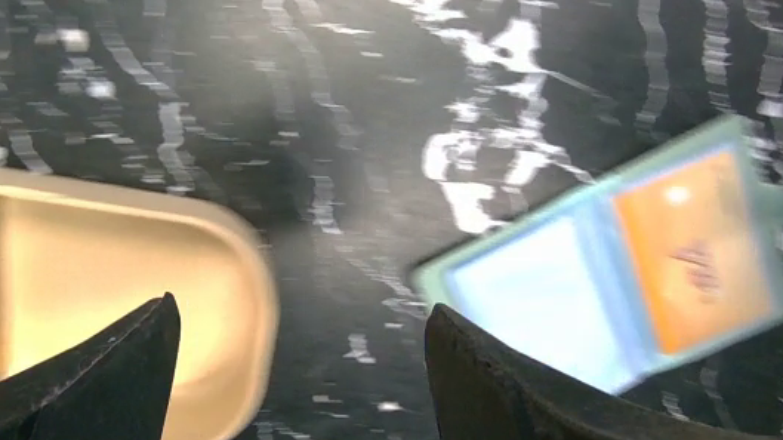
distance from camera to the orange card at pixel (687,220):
257 millimetres
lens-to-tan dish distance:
252 millimetres
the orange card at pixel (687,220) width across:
55 millimetres
